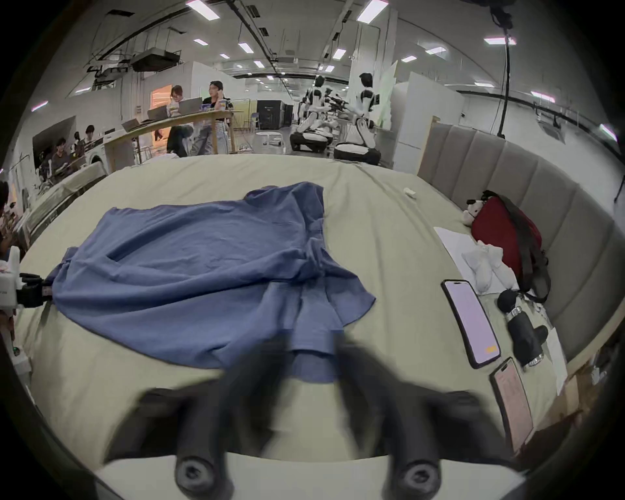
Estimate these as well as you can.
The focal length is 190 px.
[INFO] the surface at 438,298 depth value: 24.0 centimeters
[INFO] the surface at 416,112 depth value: 195.5 centimeters
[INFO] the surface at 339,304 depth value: 22.1 centimeters
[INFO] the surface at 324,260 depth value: 25.0 centimeters
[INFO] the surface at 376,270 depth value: 27.7 centimeters
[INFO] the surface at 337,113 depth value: 289.6 centimeters
